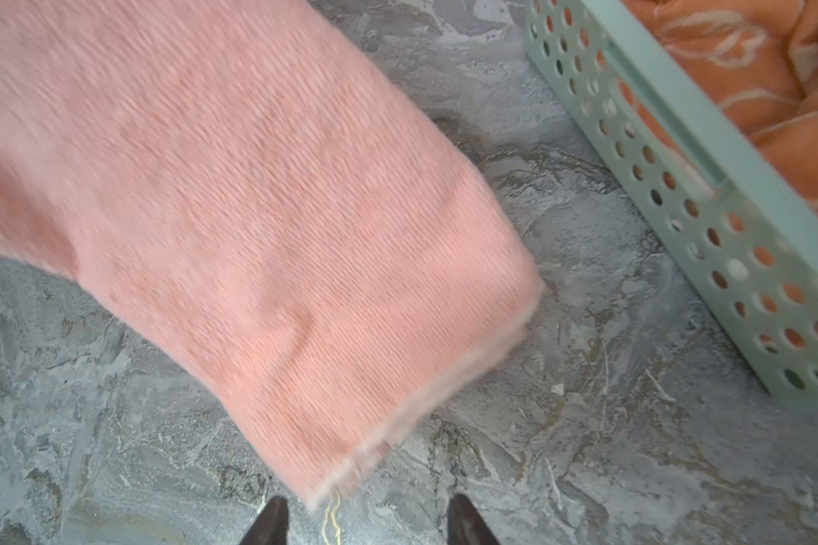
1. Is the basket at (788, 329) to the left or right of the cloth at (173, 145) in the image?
Right.
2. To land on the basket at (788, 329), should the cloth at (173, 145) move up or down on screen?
Down.
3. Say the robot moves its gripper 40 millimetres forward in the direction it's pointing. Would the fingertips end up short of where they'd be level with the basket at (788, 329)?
Yes.
